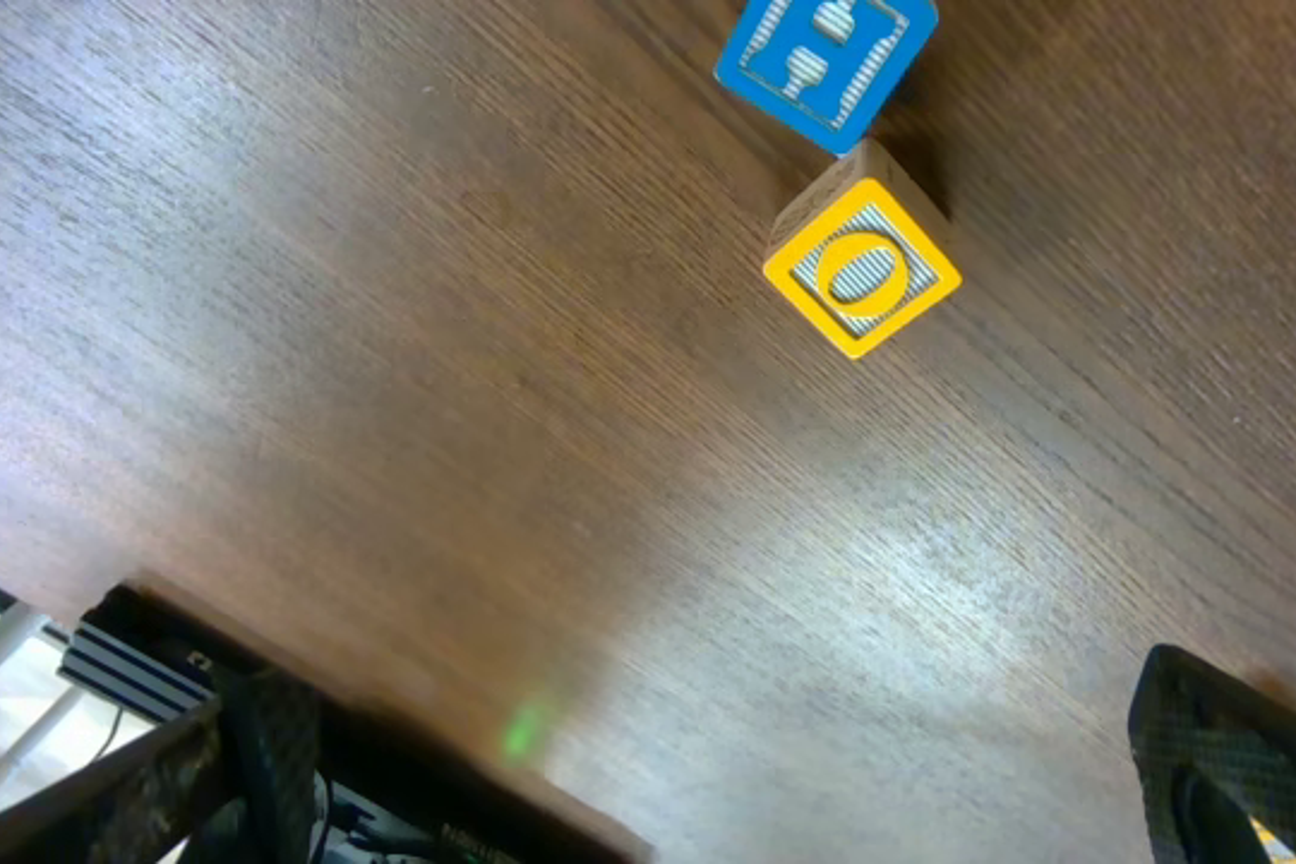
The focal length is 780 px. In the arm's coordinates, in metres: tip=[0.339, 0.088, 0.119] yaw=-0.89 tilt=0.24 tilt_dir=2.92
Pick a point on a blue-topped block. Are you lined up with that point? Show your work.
Blue-topped block: at (819, 56)
Where the gripper would land: (791, 288)
Offset right in the image ≈ 0.003 m
Offset up in the image ≈ 0.059 m
Image right, in the arm's axes = (cos(yaw), sin(yaw)) = (cos(-0.89), sin(-0.89)) = (0.629, -0.777)
Image up, in the arm's axes = (-sin(yaw), cos(yaw)) = (0.777, 0.629)
Move = offset right * image right + offset up * image up = 0.003 * (0.629, -0.777) + 0.059 * (0.777, 0.629) = (0.048, 0.035) m
Target = tip + move = (0.339, 0.088) + (0.048, 0.035) = (0.387, 0.123) m
Distance to move = sqrt(0.048^2 + 0.035^2) = 0.059 m
Lined up (within 0.02 m)? 0.059 >= 0.02, so no
